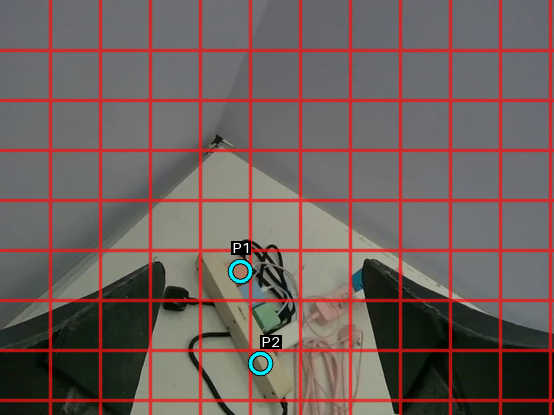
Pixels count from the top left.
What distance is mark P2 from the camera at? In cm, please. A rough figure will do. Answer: 48
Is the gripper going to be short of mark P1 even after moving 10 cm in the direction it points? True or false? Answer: true
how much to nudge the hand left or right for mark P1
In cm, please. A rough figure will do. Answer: 6 left
